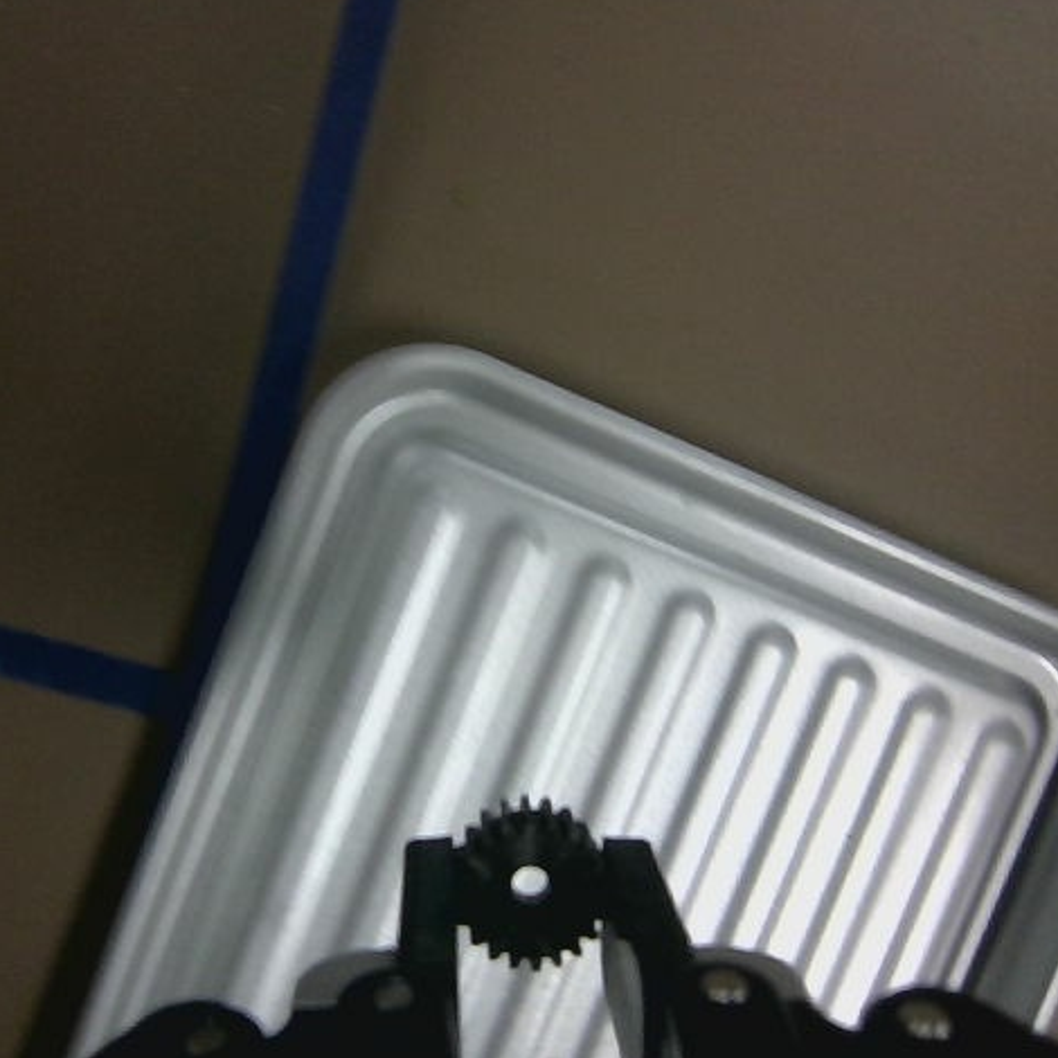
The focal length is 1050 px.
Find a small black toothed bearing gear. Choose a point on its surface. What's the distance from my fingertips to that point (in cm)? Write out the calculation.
Where the fingertips would meet: pixel (527, 906), depth ≈ 16.0 cm
Small black toothed bearing gear: pixel (527, 865), depth ≈ 14.8 cm
Forward = object depth - fingertip depth = 14.8 - 16.0 = -1.2 cm
Right of the fingertips ≈ -0.1 cm
Down from the fingertips ≈ -1.0 cm
Straight-line distance = √(forward² + right² + down²) = √((-1.2)² + (-0.1)² + (-1.0)²) = 1.6 cm
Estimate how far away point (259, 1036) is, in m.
0.110
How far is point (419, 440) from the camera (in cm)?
21.4
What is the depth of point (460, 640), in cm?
22.0
